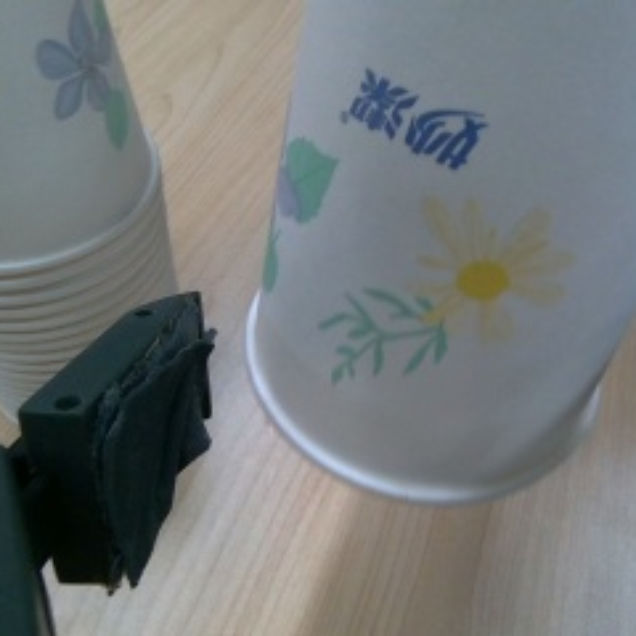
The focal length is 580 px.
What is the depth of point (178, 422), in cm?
8.2
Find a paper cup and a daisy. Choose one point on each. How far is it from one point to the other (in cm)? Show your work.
Paper cup: pixel (398, 279), depth ≈ 7.0 cm
Daisy: pixel (491, 271), depth ≈ 6.8 cm
Difference in the image plane ≈ 1.1 cm
Depth difference = 7.0 - 6.8 = 0.2 cm
Total distance = sqrt(difference in the image plane^2 + depth difference^2) = sqrt(1.1^2 + 0.2^2) = 1.1 cm
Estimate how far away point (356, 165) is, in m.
0.065
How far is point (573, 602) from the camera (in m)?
0.203
